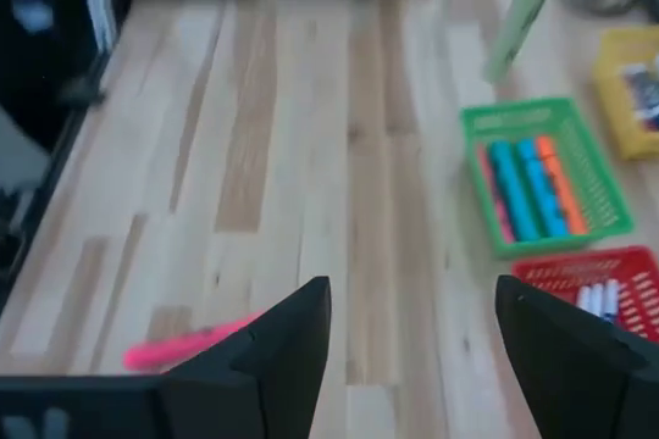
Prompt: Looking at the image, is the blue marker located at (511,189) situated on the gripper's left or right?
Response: right

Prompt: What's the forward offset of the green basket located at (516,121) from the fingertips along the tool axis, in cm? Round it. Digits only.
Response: 31

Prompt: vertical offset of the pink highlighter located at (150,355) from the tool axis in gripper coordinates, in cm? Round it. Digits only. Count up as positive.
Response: -16

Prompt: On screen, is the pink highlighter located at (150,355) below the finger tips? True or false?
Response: true

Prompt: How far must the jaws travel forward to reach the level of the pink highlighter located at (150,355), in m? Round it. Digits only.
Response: 0.17

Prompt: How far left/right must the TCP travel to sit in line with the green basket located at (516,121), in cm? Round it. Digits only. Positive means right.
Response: 13

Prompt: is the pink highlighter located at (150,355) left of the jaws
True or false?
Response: true

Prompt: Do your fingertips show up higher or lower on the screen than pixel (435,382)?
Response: higher

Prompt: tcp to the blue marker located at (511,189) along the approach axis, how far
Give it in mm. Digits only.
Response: 268

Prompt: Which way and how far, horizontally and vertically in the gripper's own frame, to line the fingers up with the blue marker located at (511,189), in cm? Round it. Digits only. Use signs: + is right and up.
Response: (12, -5)

